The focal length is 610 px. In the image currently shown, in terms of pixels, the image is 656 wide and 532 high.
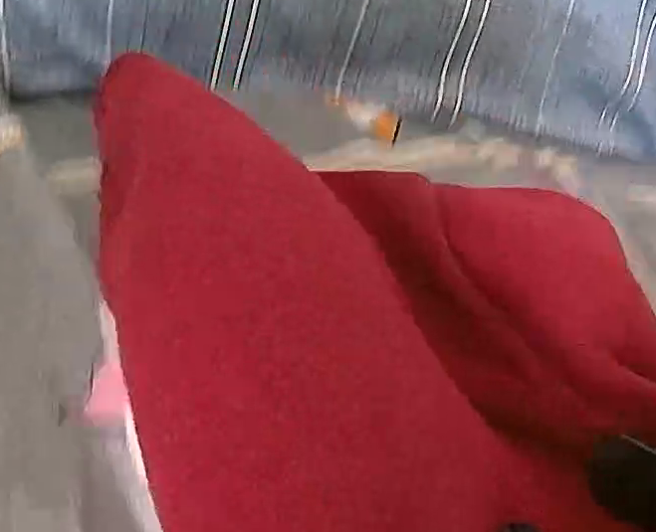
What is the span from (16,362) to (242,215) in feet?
0.420

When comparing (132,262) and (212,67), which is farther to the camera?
(212,67)

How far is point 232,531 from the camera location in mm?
85

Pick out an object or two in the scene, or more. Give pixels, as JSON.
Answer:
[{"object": "red garment", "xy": [347, 424]}]

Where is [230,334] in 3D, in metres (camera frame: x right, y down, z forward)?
(-0.016, 0.011, 0.099)

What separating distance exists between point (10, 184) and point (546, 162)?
1.036 ft

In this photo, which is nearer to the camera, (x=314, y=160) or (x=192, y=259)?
(x=192, y=259)

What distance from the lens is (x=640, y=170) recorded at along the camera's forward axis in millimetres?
469

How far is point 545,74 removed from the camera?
0.423 m

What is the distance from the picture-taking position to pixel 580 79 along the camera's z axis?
42.9cm

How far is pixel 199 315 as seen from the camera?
0.102m

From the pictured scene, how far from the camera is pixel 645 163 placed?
486mm

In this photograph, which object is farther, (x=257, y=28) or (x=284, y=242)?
(x=257, y=28)

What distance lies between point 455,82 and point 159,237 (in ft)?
1.130

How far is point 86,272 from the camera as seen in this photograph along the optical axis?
21.8 cm

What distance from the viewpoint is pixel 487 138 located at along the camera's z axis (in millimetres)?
405

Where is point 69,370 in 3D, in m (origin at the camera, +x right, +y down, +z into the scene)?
(-0.090, 0.033, 0.196)

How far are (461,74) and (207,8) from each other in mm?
179
